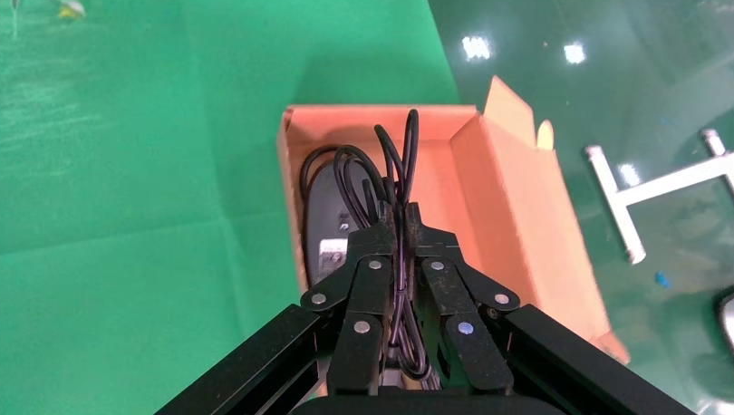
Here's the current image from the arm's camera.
the mouse located at [324, 215] camera range ... 0.31 m
the surface at [39, 46] distance from lens ... 0.29 m
Euclidean distance the surface at [23, 375] to the mouse located at [324, 215] ... 0.20 m
the surface at [310, 316] to the surface at [39, 46] straight line ... 0.32 m
farther-by the surface at [458, 173] vs the surface at [285, 170] ... 0.07 m
straight-line distance the surface at [313, 79] to the surface at [168, 38] ... 0.12 m
proximity winner the surface at [23, 375] vs the surface at [313, 79] ... the surface at [23, 375]
